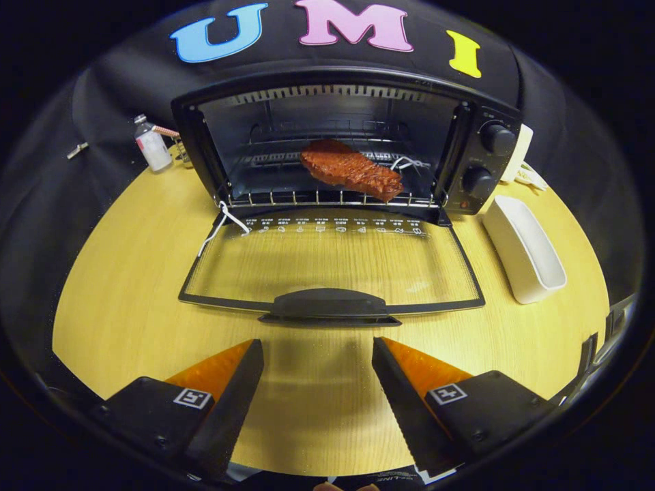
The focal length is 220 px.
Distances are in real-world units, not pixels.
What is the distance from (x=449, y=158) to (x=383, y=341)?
0.632ft

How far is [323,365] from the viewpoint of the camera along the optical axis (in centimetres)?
15.5

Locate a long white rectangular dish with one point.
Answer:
(525, 249)

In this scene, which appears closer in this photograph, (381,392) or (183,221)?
(381,392)

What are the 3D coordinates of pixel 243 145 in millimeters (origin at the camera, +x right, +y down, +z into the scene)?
(-110, -156, 257)

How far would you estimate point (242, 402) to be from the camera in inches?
3.05

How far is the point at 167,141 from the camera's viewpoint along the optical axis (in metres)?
0.54

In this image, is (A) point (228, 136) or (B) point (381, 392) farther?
(A) point (228, 136)

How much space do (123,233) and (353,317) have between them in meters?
0.40

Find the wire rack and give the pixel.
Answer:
(280, 198)

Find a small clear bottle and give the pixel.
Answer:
[152, 144]

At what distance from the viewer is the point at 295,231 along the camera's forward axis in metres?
0.24

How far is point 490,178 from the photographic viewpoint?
17.4 centimetres

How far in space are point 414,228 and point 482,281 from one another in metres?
0.10

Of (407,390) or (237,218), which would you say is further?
(237,218)

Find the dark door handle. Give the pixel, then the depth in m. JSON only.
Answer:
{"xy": [329, 305], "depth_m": 0.170}

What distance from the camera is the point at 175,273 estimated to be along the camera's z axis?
215mm

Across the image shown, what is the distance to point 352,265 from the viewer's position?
0.22 metres

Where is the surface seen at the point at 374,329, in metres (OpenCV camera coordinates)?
(0.041, 0.081, 0.175)

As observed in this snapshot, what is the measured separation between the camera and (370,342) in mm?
167

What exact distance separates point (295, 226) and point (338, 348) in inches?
6.01

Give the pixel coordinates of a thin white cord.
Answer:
(236,221)
